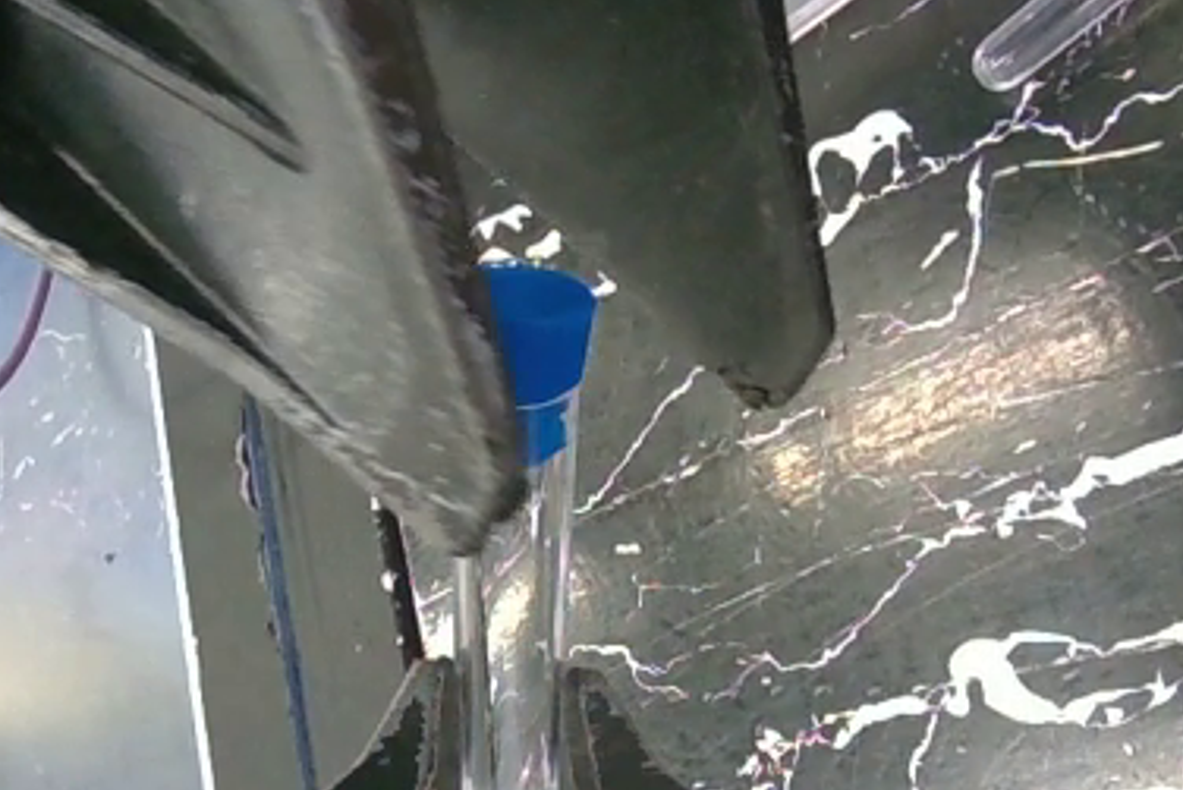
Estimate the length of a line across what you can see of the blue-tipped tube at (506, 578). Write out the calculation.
Actual size: about 1.2 cm
Endpoints: (456, 575), (563, 583)
Size in pixels = sqrt((563 - 456)^2 + (583 - 575)^2) = 107 px
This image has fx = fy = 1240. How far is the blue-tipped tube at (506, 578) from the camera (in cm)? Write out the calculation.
Depth = focal length * actual size / size in pixels = 1240 * 1.2 / 107 = 13.9 cm
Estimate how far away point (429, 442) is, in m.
0.107
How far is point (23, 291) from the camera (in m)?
0.637
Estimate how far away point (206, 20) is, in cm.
10.1
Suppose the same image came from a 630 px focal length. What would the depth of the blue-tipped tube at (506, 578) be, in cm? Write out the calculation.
Depth = focal length * actual size / size in pixels = 630 * 1.2 / 107 = 7.1 cm
